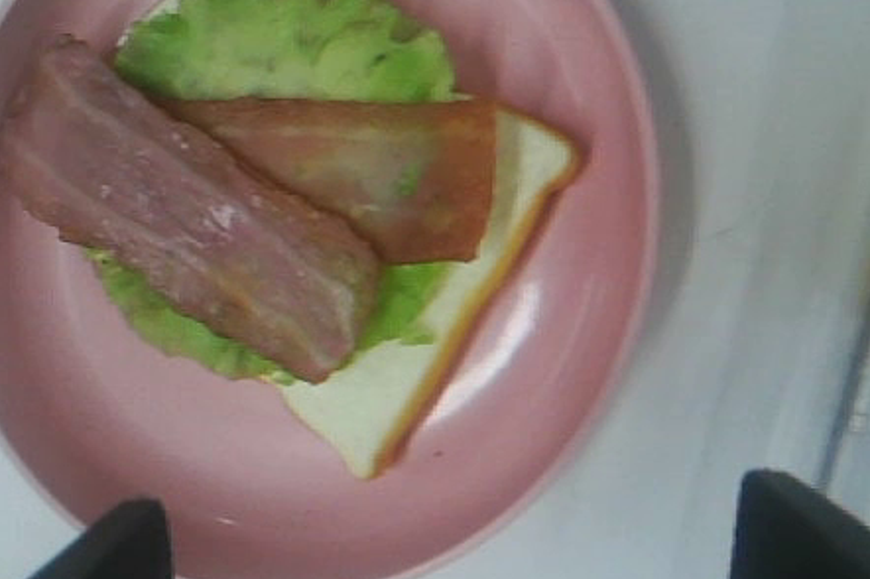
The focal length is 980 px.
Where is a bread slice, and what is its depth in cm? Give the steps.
Position in the image: (365, 410)
Edges: (325, 438), (562, 136)
Size in pixels = √((562 - 325)² + (438 - 136)²) = 384 px
Actual size ≈ 10.5 cm
Distance = focal length × actual size / size in pixels = 980 × 10.5 / 384 = 26.8 cm
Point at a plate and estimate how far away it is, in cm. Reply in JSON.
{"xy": [107, 420], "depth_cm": 30.5}
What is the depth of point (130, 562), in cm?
10.5
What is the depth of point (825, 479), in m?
0.27
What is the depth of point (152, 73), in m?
0.28
